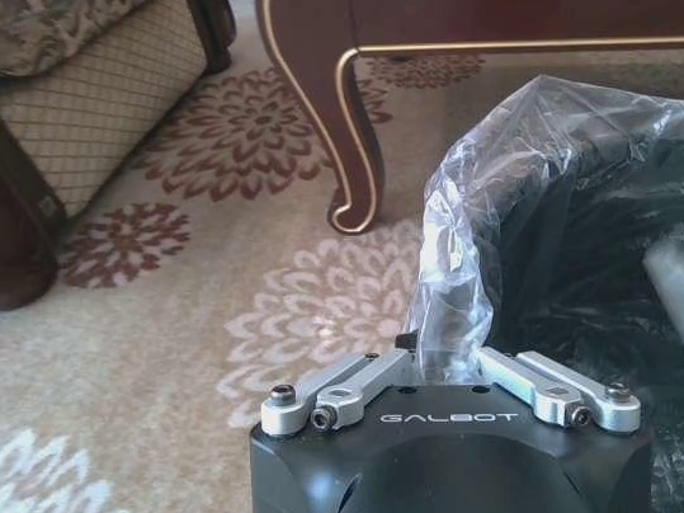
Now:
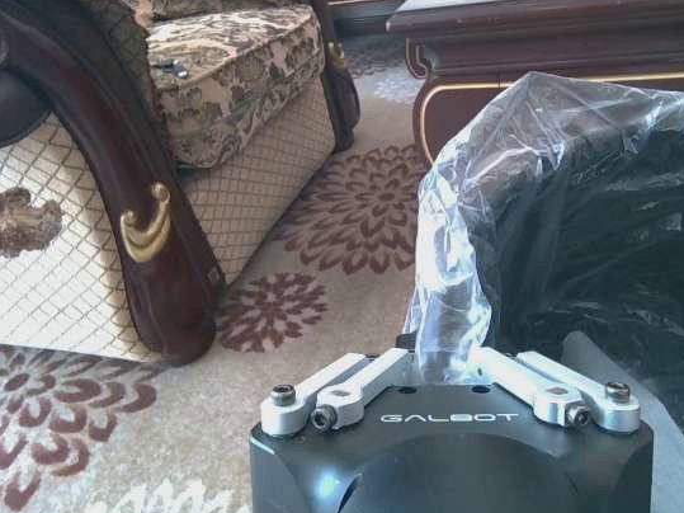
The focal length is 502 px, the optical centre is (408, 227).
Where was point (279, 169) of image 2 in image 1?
[132, 87]
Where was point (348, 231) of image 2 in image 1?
[218, 157]
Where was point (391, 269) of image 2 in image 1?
[263, 194]
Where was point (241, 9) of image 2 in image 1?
out of view
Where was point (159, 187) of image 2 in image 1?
out of view
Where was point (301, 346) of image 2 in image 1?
[158, 278]
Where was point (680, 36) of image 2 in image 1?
out of view
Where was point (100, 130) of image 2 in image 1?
out of view
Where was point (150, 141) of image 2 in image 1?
out of view
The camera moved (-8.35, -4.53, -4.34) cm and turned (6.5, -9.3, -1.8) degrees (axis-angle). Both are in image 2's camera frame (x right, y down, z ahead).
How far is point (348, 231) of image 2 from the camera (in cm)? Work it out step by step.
In image 1: (218, 157)
Lens distortion: small
Without the rotation = (218, 157) rotated by (-6.5, 9.3, 1.8) degrees = (309, 212)
Parallax in x = 309 - 348 = -39 px
Pixels from centre = 309 - 408 = -99 px
Depth = (focal length * move right - pixels from centre * move ahead) / parallax = (502 * (-8.35) - (-99) * (-4.34)) / (-39) = (-4191.7 - 429.66) / (-39) = -4621.36 / (-39) = 118.5 cm
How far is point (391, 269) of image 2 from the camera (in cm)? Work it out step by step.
In image 1: (263, 194)
Lens distortion: small
Without the rotation = (263, 194) rotated by (-6.5, 9.3, 1.8) degrees = (348, 248)
Parallax in x = 348 - 391 = -43 px
Pixels from centre = 348 - 408 = -60 px
Depth = (focal length * move right - pixels from centre * move ahead) / parallax = (502 * (-8.35) - (-60) * (-4.34)) / (-43) = (-4191.7 - 260.4) / (-43) = -4452.1 / (-43) = 103.5 cm
